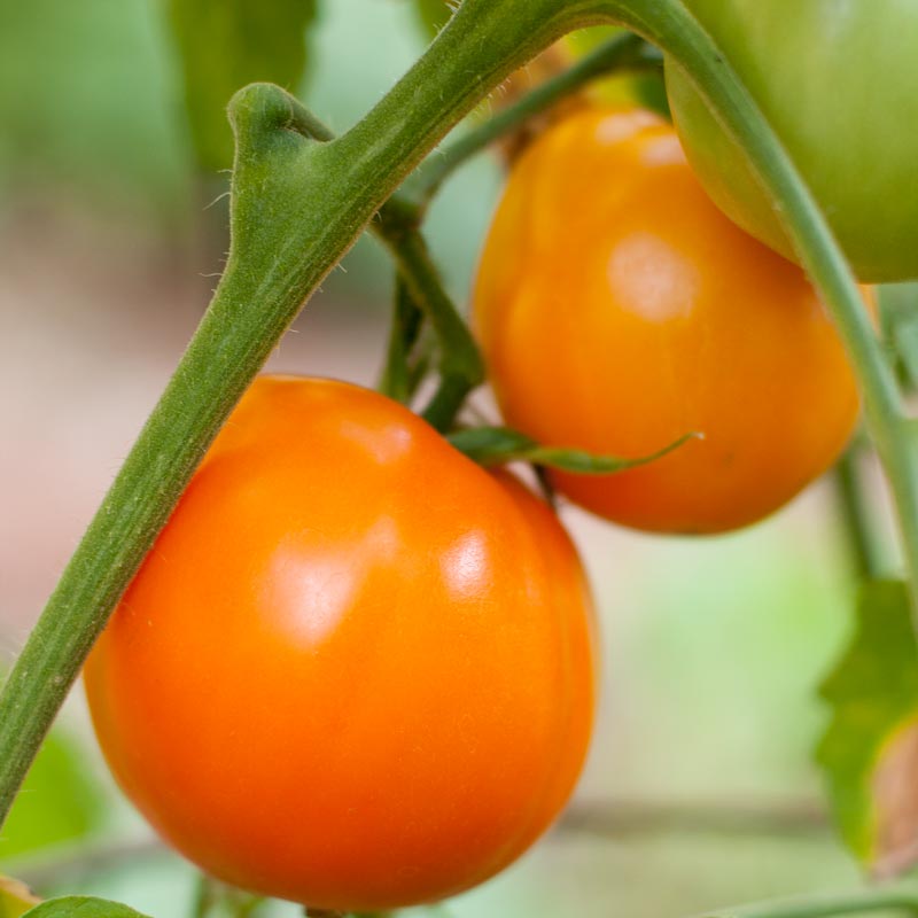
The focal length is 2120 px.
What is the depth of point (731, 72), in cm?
24.3
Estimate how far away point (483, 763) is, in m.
0.270
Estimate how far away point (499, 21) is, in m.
0.248
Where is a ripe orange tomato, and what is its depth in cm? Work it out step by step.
Position in the image: (347, 656)
Endpoints: (328, 381), (370, 909)
Size in the image = √((370 - 328)² + (909 - 381)²) = 530 px
Physical size ≈ 6.7 cm
Depth = focal length × physical size / size in the image = 2120 × 6.7 / 530 = 26.8 cm
